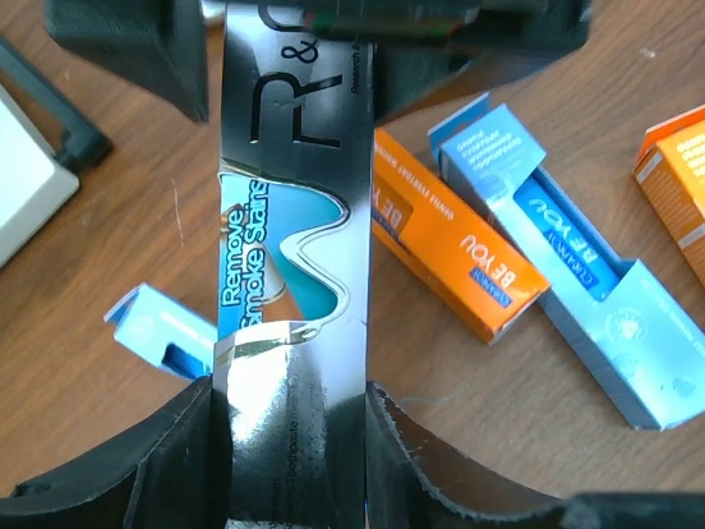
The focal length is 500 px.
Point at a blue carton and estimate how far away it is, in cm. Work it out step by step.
Pixel: (634, 337)
Edges: (462, 110), (694, 415)
Apparent size = √((694 − 462)² + (415 − 110)²) = 383 px
Actual size ≈ 17.1 cm
Distance = focal length × actual size ÷ apparent size = 500 × 17.1 ÷ 383 = 22.3 cm
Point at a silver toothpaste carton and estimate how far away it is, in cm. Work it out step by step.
Pixel: (296, 96)
Edges: (219, 279), (366, 282)
Apparent size = √((366 − 219)² + (282 − 279)²) = 147 px
Actual size ≈ 4.0 cm
Distance = focal length × actual size ÷ apparent size = 500 × 4.0 ÷ 147 = 13.6 cm
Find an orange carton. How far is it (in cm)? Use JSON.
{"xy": [432, 230], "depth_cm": 22.9}
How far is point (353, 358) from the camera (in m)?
0.132
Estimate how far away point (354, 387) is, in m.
0.131
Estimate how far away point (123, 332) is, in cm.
25.6
